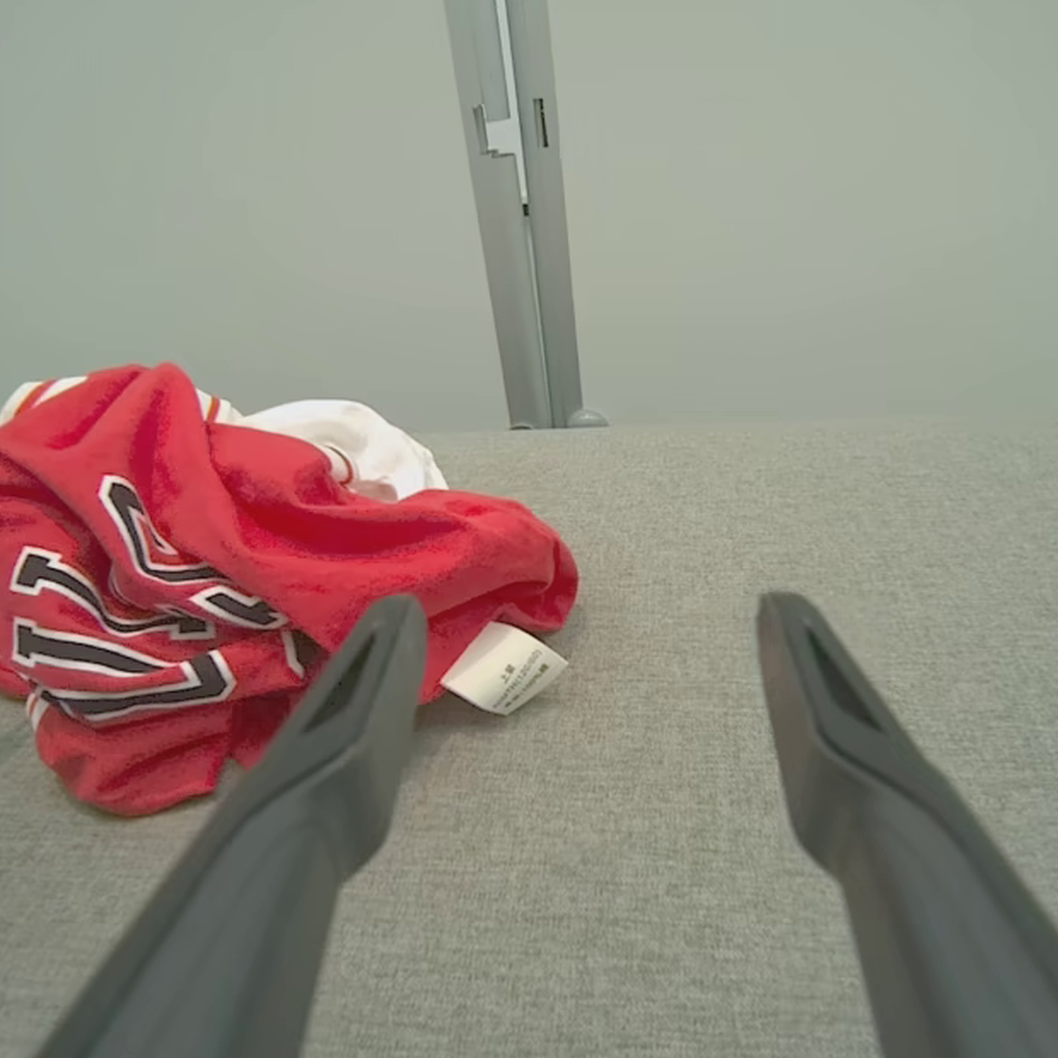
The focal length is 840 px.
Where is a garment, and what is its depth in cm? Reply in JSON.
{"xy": [169, 560], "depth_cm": 23.3}
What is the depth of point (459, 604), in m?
0.250
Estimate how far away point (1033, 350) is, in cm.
70.2
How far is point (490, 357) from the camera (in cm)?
76.1
